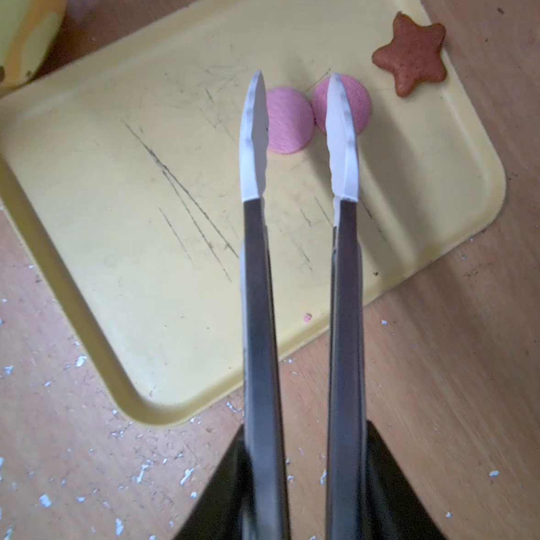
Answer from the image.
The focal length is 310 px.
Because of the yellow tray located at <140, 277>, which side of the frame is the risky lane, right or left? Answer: Left
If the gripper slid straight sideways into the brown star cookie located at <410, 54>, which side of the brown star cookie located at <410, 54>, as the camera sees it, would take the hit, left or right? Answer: Left
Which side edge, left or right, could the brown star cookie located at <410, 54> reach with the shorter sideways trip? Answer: Right
